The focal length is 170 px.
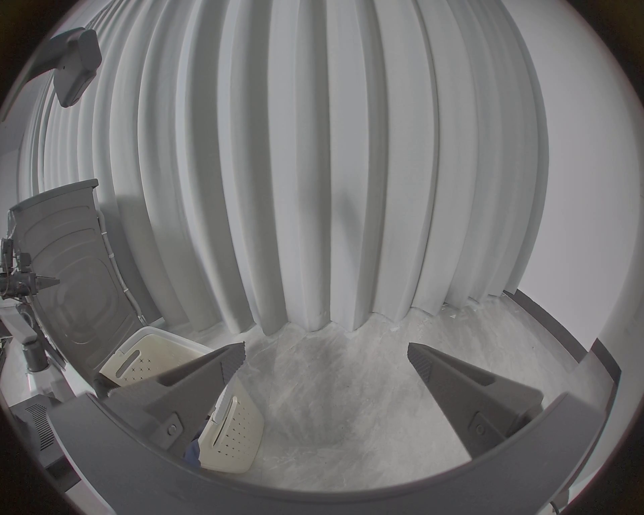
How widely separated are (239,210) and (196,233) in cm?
21.2

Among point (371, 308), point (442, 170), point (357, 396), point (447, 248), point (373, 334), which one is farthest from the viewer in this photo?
point (371, 308)

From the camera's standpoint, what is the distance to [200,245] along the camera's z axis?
57.7 centimetres

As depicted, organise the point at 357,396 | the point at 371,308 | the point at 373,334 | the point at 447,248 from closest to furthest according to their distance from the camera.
the point at 357,396, the point at 447,248, the point at 373,334, the point at 371,308

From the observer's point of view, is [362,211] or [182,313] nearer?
[362,211]

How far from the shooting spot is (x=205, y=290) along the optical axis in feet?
2.438

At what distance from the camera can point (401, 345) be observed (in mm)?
702

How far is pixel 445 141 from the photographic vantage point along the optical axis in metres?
0.522

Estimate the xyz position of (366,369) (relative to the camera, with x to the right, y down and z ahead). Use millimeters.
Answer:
(173, 448, 614)

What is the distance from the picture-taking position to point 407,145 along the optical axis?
51.8 cm

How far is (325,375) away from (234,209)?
698 millimetres

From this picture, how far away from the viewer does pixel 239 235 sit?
57.9 centimetres

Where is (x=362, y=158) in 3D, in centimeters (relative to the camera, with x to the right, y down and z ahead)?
(12.3, -31.0, 49.4)

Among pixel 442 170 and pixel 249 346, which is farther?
pixel 249 346

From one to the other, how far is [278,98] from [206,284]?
2.634ft

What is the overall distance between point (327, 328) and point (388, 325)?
0.314 m

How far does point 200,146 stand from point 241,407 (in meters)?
0.767

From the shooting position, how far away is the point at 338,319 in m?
0.813

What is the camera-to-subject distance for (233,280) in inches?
27.47

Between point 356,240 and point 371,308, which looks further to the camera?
point 371,308

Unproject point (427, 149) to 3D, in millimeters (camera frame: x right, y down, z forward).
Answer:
(359, -371, 483)

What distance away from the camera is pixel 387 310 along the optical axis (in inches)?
32.56

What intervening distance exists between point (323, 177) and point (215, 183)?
1.262 ft
